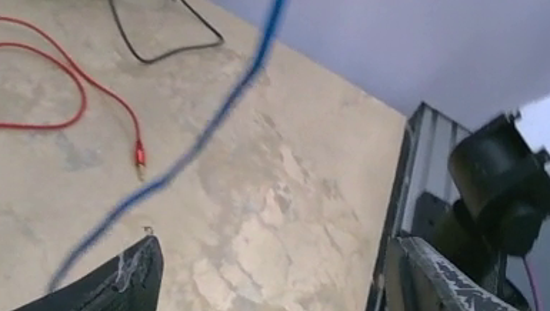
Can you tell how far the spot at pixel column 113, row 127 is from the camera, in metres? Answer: 0.51
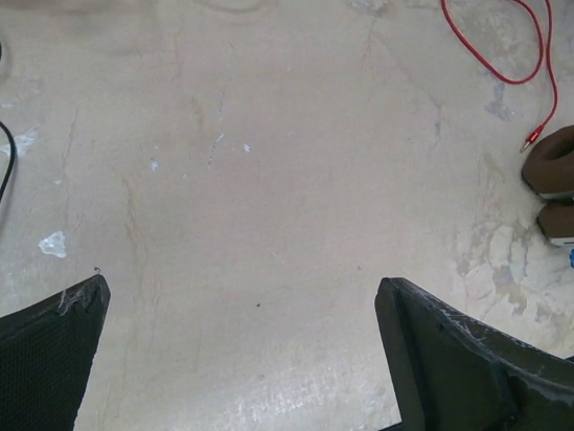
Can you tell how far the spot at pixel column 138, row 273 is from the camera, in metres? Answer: 0.30
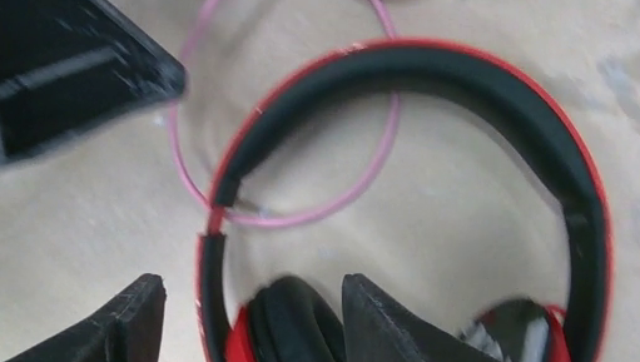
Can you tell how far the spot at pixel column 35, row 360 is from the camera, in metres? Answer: 0.08
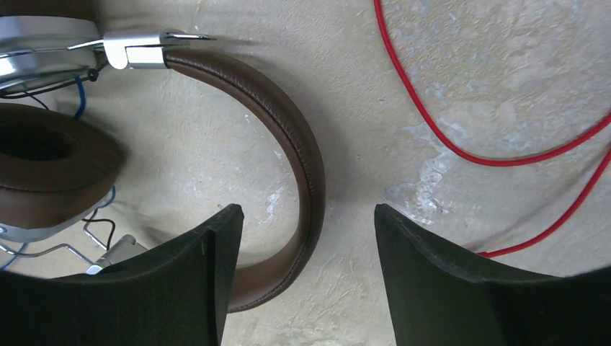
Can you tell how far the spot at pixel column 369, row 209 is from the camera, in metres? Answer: 0.18
